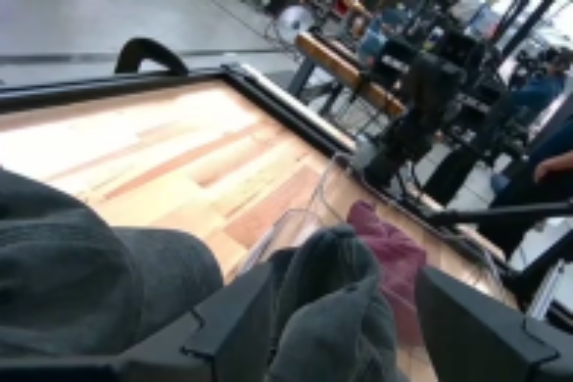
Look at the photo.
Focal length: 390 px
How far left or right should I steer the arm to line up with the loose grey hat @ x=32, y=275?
18.8 centimetres left.
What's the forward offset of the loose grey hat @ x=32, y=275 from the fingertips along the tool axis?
11.3 centimetres.
